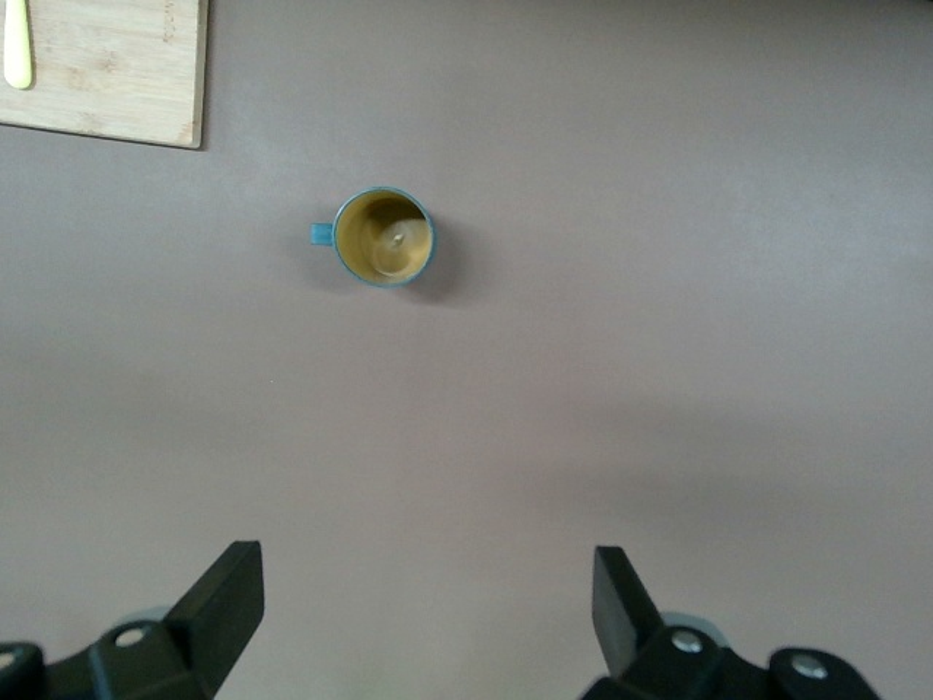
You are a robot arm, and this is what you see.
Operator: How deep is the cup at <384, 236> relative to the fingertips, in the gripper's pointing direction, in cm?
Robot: That'd be 40.8 cm.
